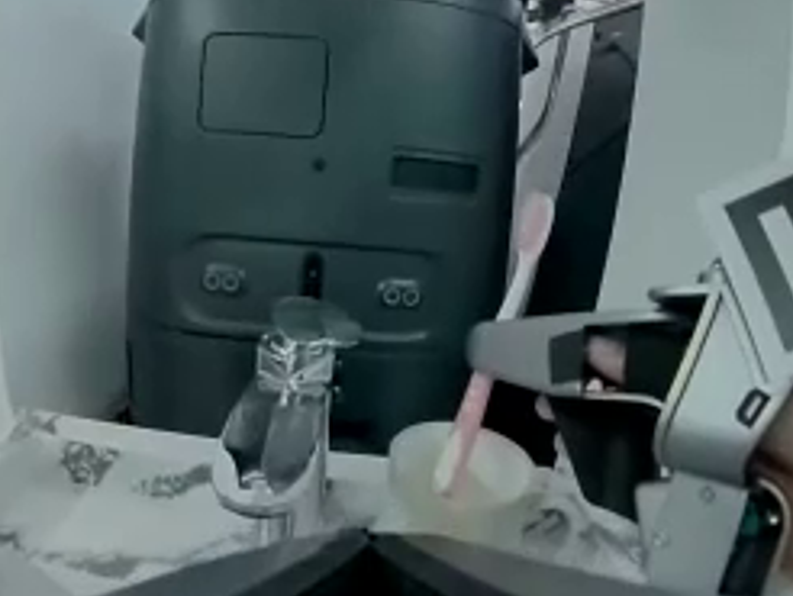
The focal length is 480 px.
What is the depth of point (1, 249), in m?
0.565
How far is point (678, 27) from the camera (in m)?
0.397
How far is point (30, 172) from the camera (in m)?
0.598
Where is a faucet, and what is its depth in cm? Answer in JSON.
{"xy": [282, 410], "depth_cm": 21.3}
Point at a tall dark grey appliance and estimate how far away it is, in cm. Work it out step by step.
Position in the image: (327, 178)
Opposite edges: (132, 149), (514, 181)
Size in the image = √((514 − 132)² + (181 − 149)²) = 383 px
Actual size ≈ 52.0 cm
Distance = focal length × actual size / size in the image = 480 × 52.0 / 383 = 65.2 cm
